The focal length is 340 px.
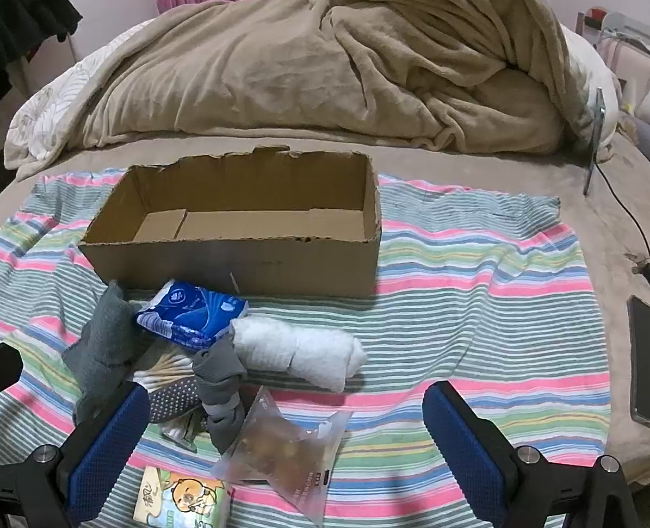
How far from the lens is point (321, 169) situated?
31.5cm

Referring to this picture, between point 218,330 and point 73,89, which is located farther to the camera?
point 73,89

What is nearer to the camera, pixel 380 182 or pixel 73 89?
pixel 380 182

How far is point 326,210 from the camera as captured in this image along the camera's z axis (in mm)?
343

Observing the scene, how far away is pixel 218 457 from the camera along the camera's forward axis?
0.213m

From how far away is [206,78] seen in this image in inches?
18.64

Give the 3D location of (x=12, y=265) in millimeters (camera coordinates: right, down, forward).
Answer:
(-425, -7, 311)

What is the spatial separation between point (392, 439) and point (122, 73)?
77.8cm

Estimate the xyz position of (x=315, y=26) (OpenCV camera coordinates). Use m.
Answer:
(-0.003, -0.407, 0.471)

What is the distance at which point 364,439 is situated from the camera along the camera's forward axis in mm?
200

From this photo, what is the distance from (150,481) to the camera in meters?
0.173

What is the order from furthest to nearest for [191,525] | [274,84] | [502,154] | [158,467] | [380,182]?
[502,154]
[274,84]
[380,182]
[158,467]
[191,525]

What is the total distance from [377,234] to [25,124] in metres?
0.920

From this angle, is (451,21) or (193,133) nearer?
(451,21)

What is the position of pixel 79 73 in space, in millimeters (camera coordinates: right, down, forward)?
(-562, -477, 543)

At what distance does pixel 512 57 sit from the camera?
43.4 centimetres

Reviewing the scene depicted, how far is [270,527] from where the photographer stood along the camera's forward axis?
0.549ft

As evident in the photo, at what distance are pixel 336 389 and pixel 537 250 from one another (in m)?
0.276

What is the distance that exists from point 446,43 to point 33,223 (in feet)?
2.206

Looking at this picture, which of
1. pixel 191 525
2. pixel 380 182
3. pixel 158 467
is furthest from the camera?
pixel 380 182

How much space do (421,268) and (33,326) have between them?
0.370m

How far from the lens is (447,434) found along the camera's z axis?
0.094 meters

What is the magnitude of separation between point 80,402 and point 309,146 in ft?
1.496
